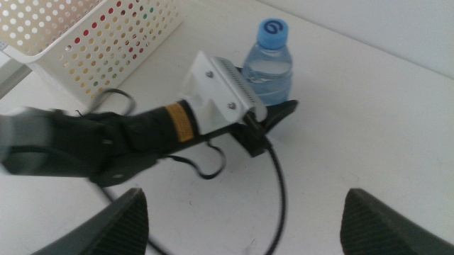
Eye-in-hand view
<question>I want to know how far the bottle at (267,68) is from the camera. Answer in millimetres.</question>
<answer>roughly 352 millimetres</answer>
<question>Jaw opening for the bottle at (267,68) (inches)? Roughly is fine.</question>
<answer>roughly 2 inches</answer>
